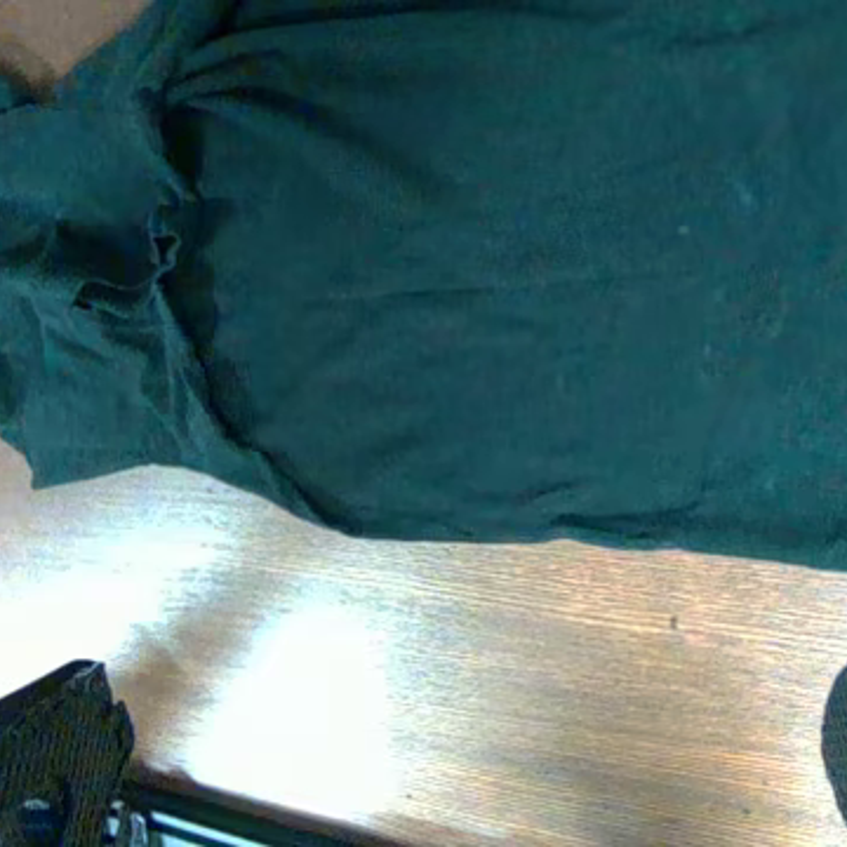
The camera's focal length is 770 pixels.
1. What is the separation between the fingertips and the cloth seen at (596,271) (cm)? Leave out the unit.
24.3
